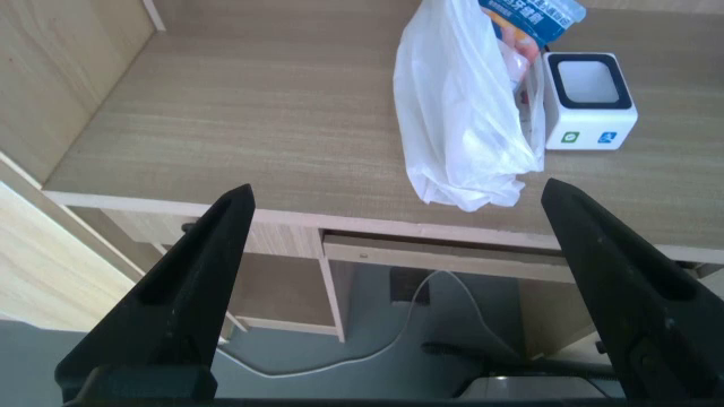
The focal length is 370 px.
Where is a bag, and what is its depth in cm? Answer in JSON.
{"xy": [464, 114], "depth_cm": 33.3}
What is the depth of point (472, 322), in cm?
101.0
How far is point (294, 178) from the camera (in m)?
0.42
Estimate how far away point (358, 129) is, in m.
0.46
